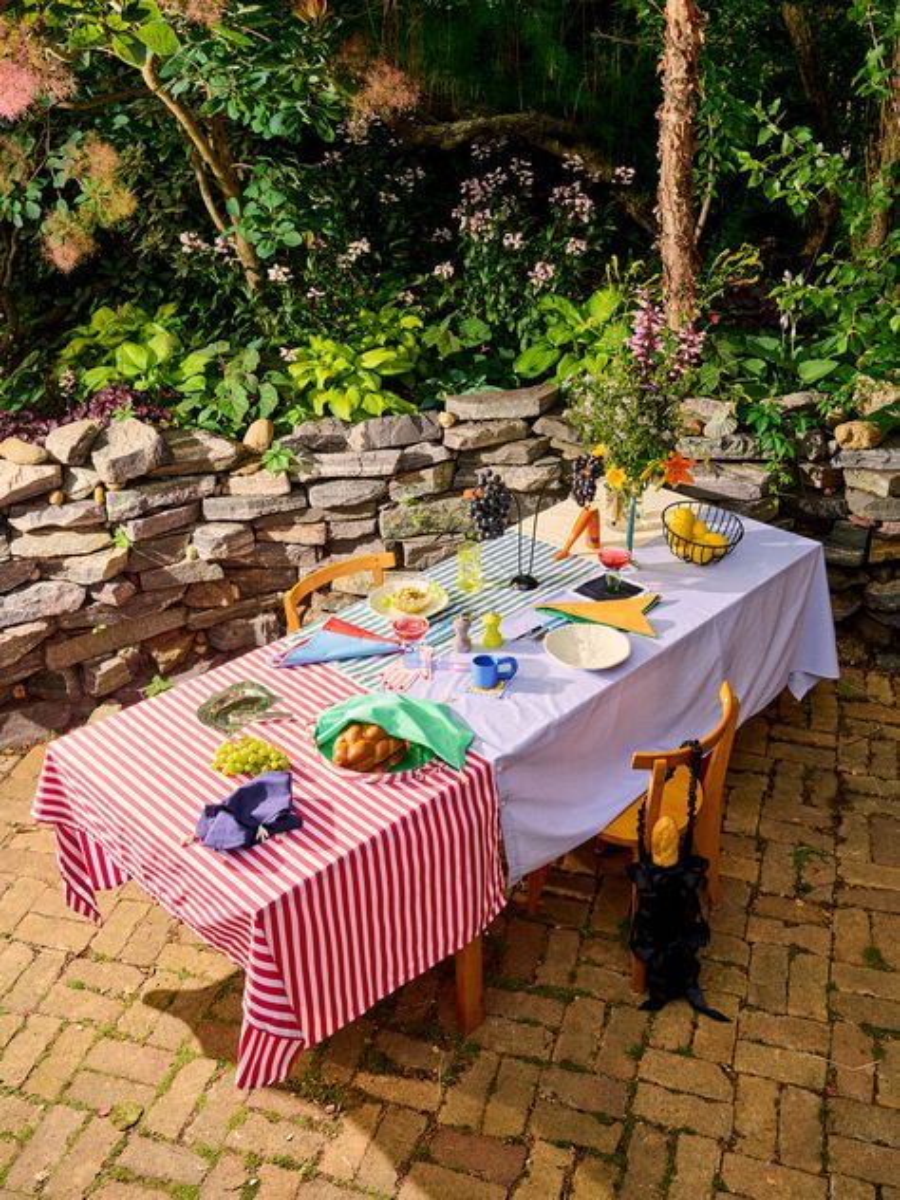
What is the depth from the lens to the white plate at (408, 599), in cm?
377.0
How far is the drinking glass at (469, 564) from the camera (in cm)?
378.3
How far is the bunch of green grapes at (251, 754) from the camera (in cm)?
295.9
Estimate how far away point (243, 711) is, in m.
3.256
